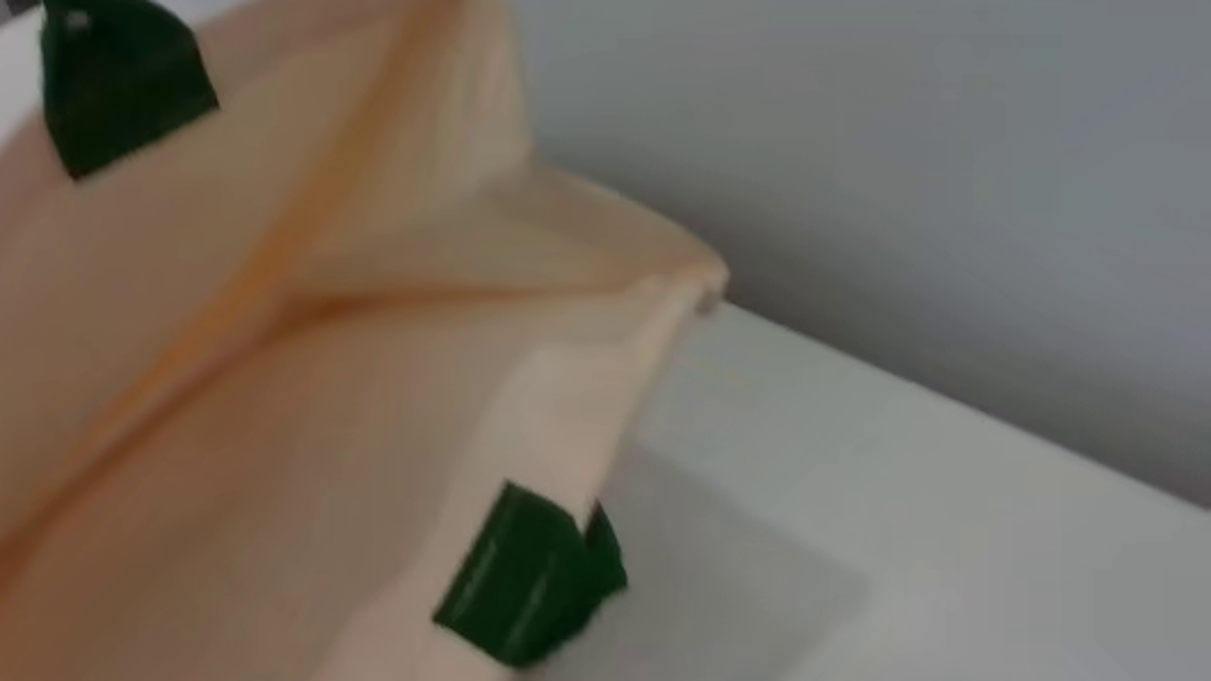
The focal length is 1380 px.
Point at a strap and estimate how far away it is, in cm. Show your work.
Location: (533, 581)
Edges: (496, 660), (573, 522)
Size in the image = sqrt((573 - 496)^2 + (660 - 522)^2) = 158 px
Real size ≈ 3.8 cm
Distance from the camera = focal length * real size / size in the image = 1380 * 3.8 / 158 = 33.2 cm
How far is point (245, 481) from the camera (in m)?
0.448
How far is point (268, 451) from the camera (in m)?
0.453
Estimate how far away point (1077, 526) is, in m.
0.397
